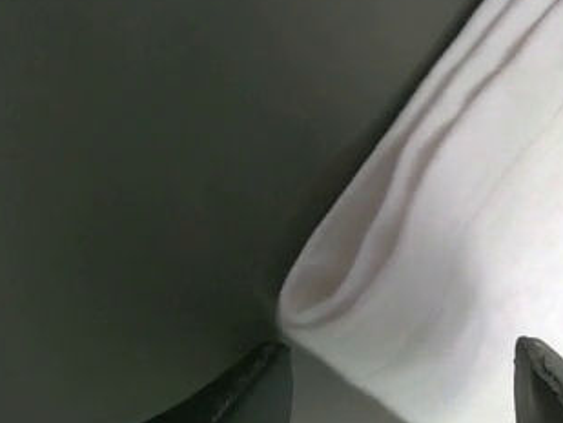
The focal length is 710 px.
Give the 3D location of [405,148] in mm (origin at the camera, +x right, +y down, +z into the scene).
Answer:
(26, -13, 148)

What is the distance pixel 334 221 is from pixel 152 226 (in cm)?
3.6

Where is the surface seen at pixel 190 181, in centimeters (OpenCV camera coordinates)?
(-1.6, -0.5, 13.3)

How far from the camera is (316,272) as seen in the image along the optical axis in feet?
0.485

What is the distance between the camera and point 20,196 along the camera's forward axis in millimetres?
122

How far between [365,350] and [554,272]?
5.8 cm

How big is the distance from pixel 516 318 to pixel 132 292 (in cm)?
9.7

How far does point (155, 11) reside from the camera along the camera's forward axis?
0.399 ft

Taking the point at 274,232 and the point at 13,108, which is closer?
the point at 13,108

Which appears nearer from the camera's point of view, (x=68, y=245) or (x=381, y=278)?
(x=68, y=245)

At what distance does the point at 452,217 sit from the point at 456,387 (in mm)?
47

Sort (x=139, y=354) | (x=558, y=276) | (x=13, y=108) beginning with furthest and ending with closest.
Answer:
1. (x=558, y=276)
2. (x=139, y=354)
3. (x=13, y=108)

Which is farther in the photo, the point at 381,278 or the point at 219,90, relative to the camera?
the point at 381,278

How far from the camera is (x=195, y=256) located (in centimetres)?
13.8

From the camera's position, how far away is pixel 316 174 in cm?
14.3

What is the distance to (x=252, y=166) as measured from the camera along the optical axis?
13.7 centimetres

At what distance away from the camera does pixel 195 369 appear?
0.146m

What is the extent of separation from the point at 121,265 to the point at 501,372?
103 mm

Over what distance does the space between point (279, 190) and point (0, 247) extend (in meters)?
0.049

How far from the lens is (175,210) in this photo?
134 millimetres

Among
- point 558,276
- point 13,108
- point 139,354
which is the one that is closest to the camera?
point 13,108

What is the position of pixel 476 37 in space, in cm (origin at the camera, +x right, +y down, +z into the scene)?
(4.1, -3.7, 14.8)

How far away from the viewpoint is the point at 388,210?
150mm
